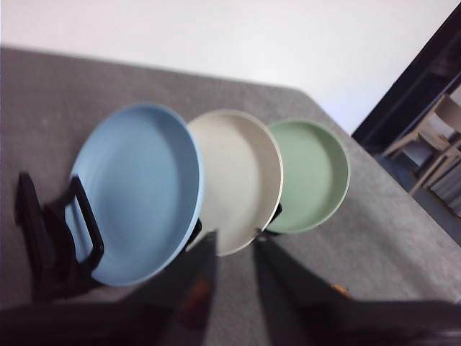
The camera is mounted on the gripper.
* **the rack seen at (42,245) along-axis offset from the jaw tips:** 0.15 m
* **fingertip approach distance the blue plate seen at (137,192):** 0.24 m
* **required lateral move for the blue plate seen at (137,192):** left
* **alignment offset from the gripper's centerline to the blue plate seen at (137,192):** 0.12 m to the left; 0.08 m down
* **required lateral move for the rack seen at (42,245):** left
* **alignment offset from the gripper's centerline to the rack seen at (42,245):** 0.18 m to the left; 0.10 m down
